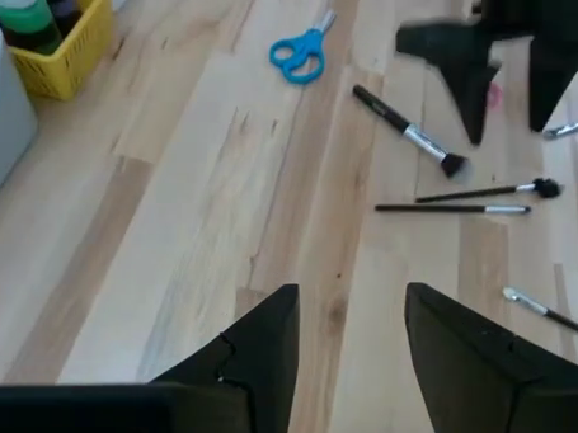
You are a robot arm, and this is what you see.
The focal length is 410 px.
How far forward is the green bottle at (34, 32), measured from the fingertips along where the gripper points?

About 22.9 cm.

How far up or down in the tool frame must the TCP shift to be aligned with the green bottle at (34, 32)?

Up: 9.1 cm.

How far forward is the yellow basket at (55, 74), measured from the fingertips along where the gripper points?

About 23.8 cm.

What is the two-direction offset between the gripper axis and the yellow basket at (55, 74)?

Left: 21.6 cm / up: 6.3 cm.

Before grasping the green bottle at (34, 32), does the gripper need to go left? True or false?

True.

